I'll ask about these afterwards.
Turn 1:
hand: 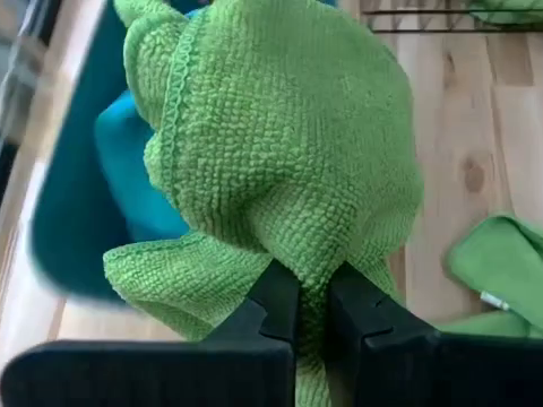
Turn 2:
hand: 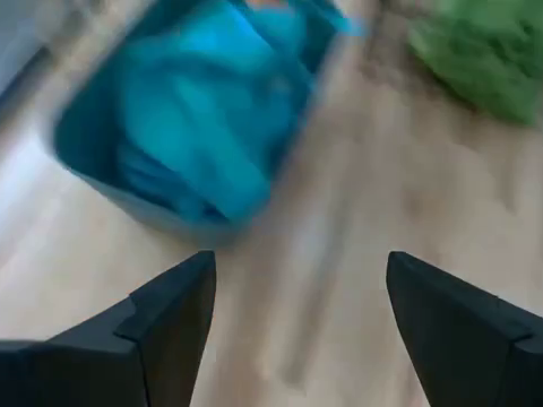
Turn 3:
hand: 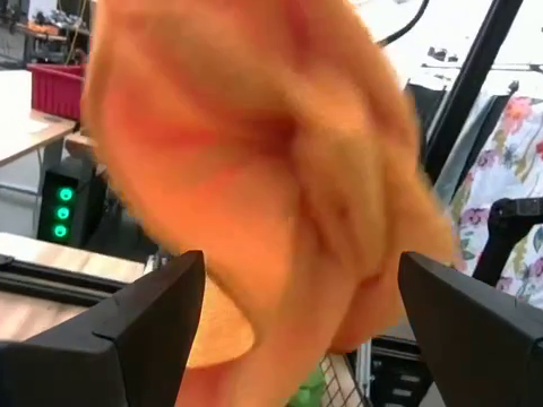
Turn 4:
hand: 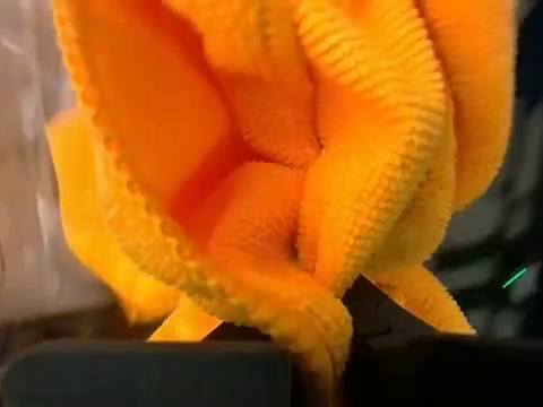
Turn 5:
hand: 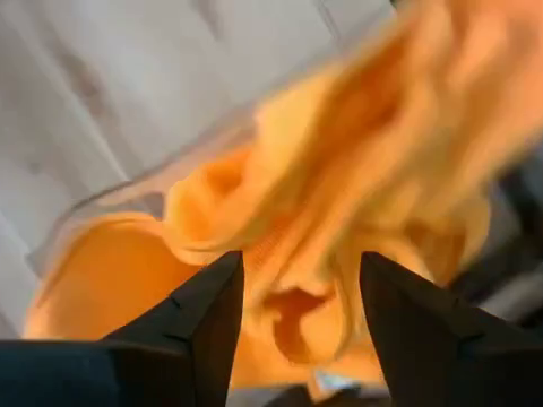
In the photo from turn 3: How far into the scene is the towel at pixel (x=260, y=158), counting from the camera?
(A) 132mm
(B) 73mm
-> (A)
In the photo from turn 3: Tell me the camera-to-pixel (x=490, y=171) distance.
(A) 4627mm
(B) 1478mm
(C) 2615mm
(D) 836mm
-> (C)
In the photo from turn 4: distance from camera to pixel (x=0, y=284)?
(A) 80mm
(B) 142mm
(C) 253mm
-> (C)
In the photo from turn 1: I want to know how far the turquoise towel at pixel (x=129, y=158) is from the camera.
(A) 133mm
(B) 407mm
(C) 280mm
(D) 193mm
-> (C)
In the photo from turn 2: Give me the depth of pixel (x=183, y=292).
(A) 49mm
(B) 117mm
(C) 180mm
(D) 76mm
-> (D)
